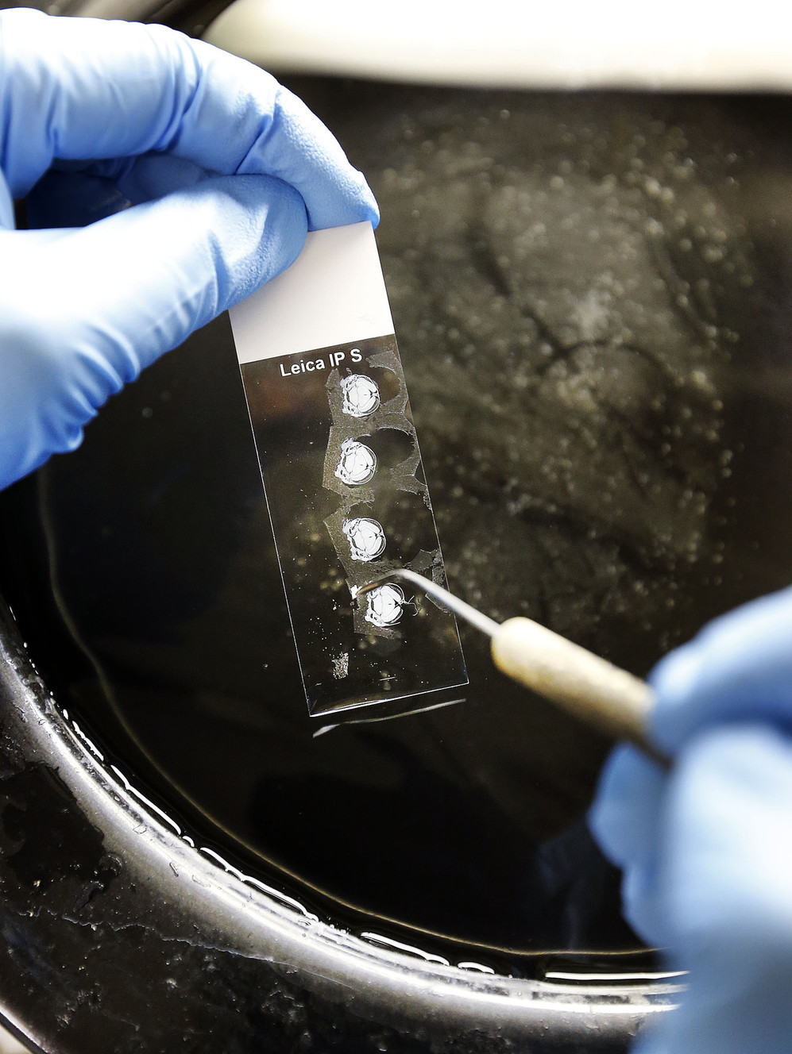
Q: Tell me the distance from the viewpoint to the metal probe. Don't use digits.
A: Twelve centimetres
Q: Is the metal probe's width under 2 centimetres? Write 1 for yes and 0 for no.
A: 1
